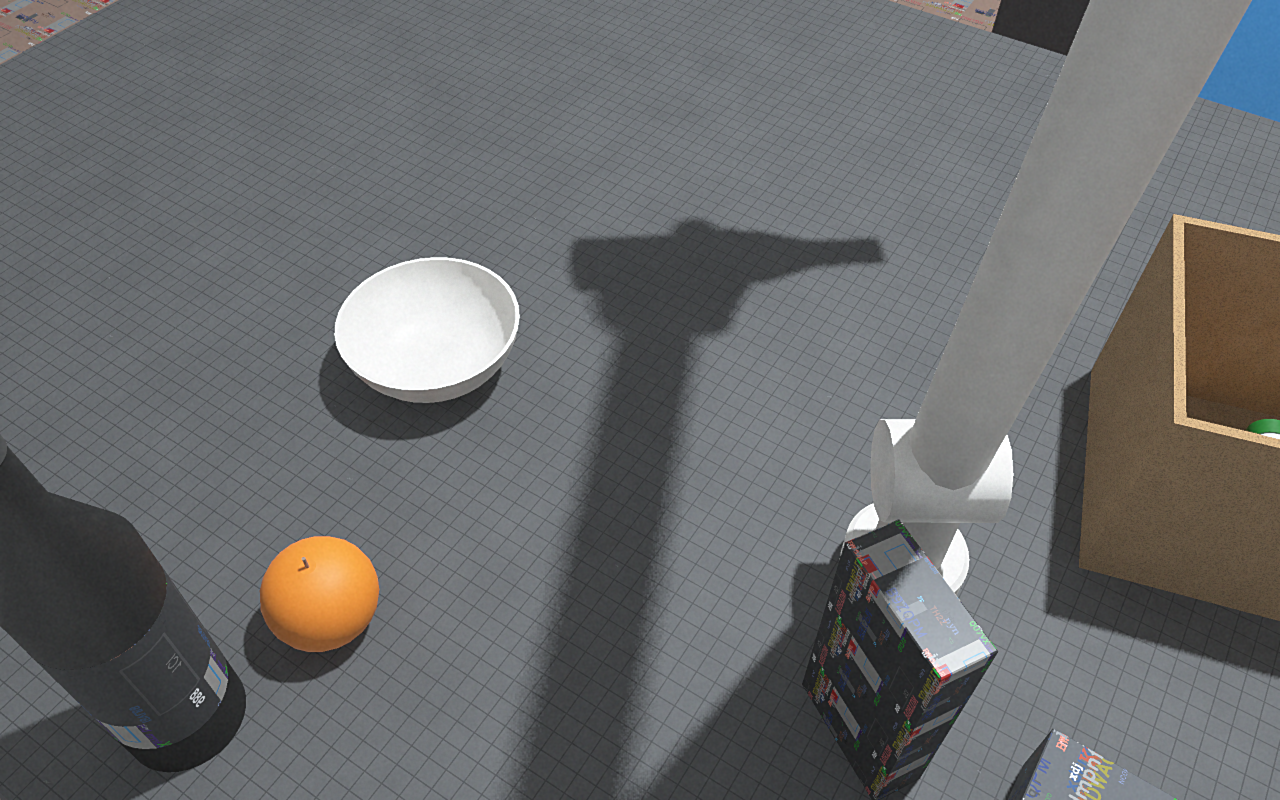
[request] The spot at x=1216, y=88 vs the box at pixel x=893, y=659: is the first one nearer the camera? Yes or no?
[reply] no
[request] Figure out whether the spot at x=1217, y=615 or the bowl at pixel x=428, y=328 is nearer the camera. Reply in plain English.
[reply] The spot at x=1217, y=615 sits closer.
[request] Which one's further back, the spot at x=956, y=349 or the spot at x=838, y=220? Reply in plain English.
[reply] My answer is the spot at x=838, y=220.
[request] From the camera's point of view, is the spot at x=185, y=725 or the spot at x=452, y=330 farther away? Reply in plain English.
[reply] The spot at x=452, y=330.
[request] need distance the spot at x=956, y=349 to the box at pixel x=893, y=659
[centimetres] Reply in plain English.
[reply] Somewhere around 16.6 centimetres.
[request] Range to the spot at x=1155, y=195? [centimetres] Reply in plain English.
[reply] Depth: 101.3 centimetres.
